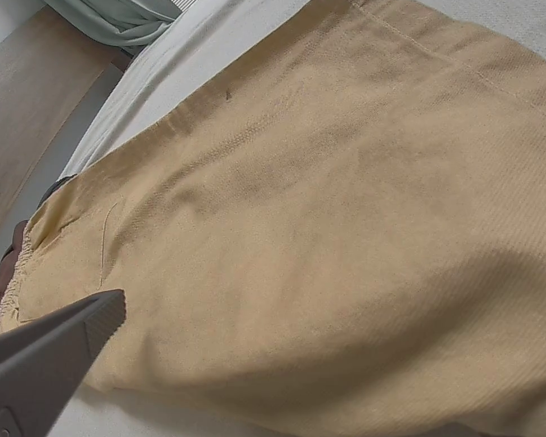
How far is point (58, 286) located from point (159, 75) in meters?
0.391

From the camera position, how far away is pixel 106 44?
1.004 meters

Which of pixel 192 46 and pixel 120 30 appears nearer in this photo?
pixel 192 46

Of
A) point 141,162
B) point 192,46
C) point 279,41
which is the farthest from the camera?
point 192,46

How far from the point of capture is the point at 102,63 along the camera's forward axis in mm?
989

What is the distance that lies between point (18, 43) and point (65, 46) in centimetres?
19.5

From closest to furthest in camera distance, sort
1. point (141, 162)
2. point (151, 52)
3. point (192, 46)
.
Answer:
point (141, 162) < point (192, 46) < point (151, 52)

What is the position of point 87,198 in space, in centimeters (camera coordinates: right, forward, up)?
(-18.3, 25.8, 1.3)

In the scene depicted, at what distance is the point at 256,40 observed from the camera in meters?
0.251

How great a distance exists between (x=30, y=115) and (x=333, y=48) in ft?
3.576

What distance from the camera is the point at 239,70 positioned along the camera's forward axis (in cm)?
19.5

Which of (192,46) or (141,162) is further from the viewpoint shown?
(192,46)

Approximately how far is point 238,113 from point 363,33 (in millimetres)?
87

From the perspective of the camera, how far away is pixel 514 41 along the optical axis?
0.267ft

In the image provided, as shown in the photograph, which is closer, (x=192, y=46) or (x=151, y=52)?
(x=192, y=46)

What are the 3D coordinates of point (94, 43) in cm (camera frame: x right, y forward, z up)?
(-77.2, 96.4, 71.0)

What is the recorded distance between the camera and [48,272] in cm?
22.0

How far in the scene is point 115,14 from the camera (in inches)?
34.43

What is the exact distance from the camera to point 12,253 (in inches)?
16.64

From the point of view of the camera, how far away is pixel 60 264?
0.214 m

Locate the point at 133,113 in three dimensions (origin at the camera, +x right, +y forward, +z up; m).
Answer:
(-0.250, 0.463, 0.178)

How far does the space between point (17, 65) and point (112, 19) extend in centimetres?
42.1

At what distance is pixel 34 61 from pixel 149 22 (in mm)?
488
